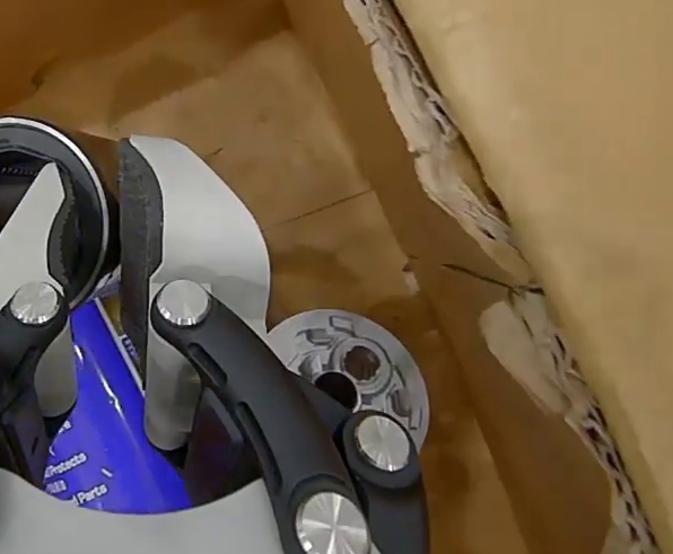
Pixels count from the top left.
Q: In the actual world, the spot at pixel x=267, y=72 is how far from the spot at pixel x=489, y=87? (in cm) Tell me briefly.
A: Close to 17.3 centimeters.
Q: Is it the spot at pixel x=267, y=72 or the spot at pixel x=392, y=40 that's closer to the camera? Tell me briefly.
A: The spot at pixel x=392, y=40, it seems.
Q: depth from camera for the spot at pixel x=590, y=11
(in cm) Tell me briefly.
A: Looks like 9.2 centimeters.
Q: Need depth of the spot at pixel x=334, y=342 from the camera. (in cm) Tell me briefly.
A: Roughly 21.5 centimeters.
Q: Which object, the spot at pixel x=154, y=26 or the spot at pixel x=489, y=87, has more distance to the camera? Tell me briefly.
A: Probably the spot at pixel x=154, y=26.
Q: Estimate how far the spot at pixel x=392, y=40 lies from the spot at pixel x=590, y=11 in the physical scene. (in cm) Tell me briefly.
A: ~3.0 centimeters
